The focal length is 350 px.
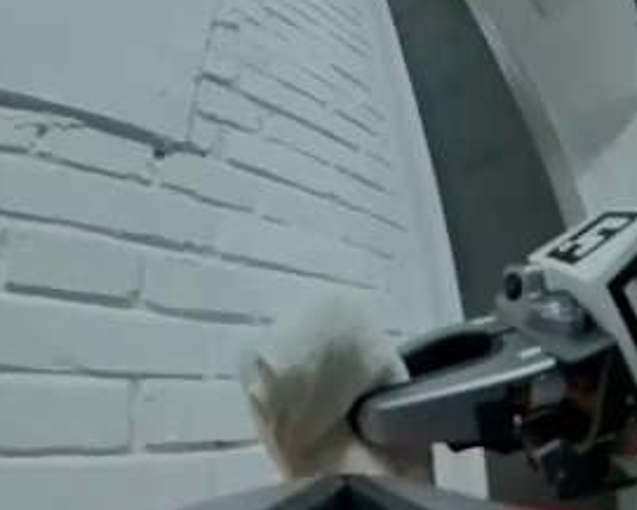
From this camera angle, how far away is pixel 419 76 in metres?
0.764

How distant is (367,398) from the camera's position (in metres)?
0.159

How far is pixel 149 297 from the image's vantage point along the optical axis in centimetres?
30.4

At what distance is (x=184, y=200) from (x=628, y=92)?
3582 millimetres

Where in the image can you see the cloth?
(311,377)

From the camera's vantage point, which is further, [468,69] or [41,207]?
[468,69]

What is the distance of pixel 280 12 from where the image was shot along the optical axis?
61.1 cm

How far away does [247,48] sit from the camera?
1.686 feet

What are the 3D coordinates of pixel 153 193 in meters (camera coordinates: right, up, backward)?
(-0.166, 0.065, -0.343)

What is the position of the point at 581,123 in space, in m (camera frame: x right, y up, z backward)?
(2.311, 1.236, -2.661)

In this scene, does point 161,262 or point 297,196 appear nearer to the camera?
point 161,262

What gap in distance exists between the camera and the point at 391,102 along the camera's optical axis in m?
0.742

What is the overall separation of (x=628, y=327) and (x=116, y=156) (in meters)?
0.418

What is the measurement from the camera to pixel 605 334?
13.0 centimetres

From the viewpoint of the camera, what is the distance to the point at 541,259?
190 millimetres

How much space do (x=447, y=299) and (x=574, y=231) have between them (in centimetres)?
39.0

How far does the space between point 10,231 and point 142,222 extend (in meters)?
0.118

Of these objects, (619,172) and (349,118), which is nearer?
(349,118)
